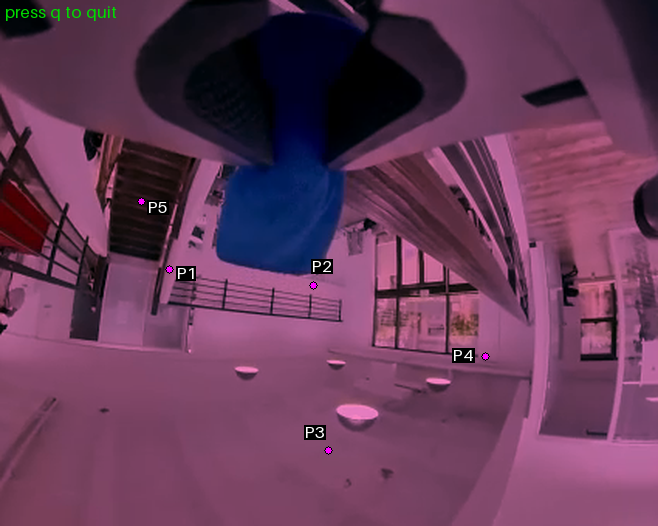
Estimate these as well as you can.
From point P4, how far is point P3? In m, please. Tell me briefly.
Roughly 4.57 m in a straight line.
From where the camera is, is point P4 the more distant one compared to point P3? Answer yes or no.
yes
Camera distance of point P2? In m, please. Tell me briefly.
Looks like 8.10 m.
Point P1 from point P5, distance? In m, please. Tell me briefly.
About 1.51 m.
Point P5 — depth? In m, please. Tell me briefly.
Looks like 3.66 m.
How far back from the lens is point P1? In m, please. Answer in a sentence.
It's roughly 3.71 m from the lens.
